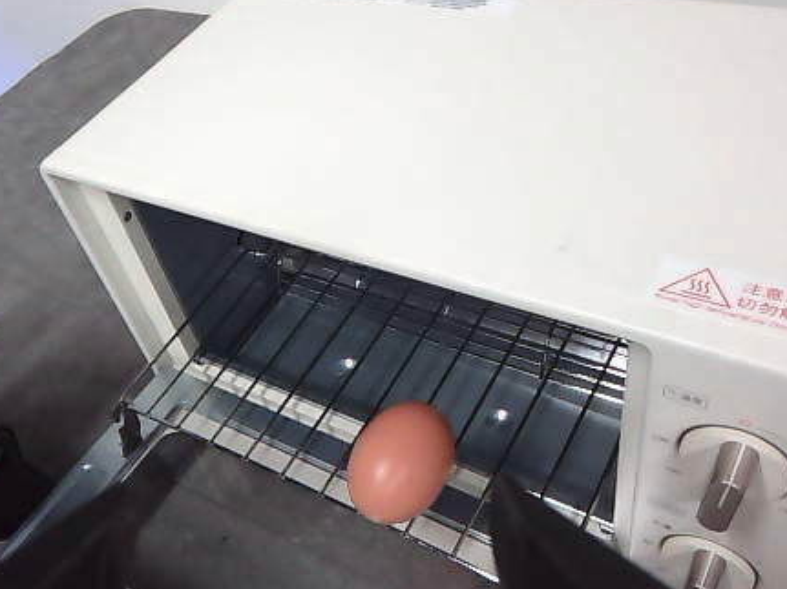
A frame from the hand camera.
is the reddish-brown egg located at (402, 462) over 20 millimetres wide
Yes.
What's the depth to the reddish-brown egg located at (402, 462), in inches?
That's 14.8 inches.
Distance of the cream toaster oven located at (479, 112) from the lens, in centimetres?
Its depth is about 35.9 centimetres.
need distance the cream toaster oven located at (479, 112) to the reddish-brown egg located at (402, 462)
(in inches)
Just about 6.3 inches.
